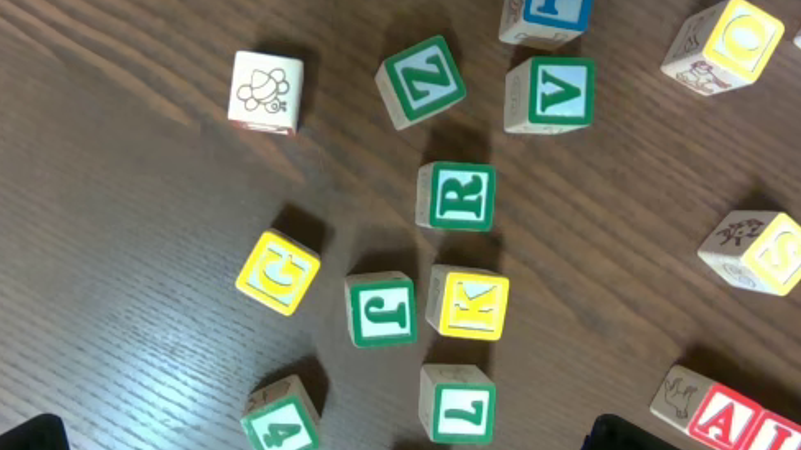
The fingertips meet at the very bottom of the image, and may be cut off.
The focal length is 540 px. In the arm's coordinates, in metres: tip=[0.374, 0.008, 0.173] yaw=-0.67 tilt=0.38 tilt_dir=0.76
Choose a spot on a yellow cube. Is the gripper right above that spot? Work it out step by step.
Yellow cube: at (279, 268)
Spot straight below the gripper: (301, 305)
Gap right in the image ≈ -0.009 m
Gap up in the image ≈ 0.017 m
Image right, in the arm's axes = (cos(yaw), sin(yaw)) = (cos(-0.67), sin(-0.67)) = (0.784, -0.621)
Image up, in the arm's axes = (-sin(yaw), cos(yaw)) = (0.621, 0.784)
Move = gap right * image right + gap up * image up = -0.009 * (0.784, -0.621) + 0.017 * (0.621, 0.784) = (0.004, 0.019) m
New position = tip + move = (0.374, 0.008) + (0.004, 0.019) = (0.378, 0.027) m
Distance to move = sqrt(0.004^2 + 0.019^2) = 0.019 m
Lined up (within 0.02 m)? 0.019 < 0.02, so yes
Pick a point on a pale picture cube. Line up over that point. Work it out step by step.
Pale picture cube: at (270, 76)
Spot straight below the gripper: (301, 305)
Gap right in the image ≈ -0.015 m
Gap up in the image ≈ 0.103 m
Image right, in the arm's axes = (cos(yaw), sin(yaw)) = (cos(-0.67), sin(-0.67)) = (0.784, -0.621)
Image up, in the arm's axes = (-sin(yaw), cos(yaw)) = (0.621, 0.784)
Move = gap right * image right + gap up * image up = -0.015 * (0.784, -0.621) + 0.103 * (0.621, 0.784) = (0.052, 0.090) m
New position = tip + move = (0.374, 0.008) + (0.052, 0.090) = (0.426, 0.098) m
Distance to move = sqrt(0.052^2 + 0.090^2) = 0.104 m
Lined up already (within 0.02 m)? 0.104 >= 0.02, so no
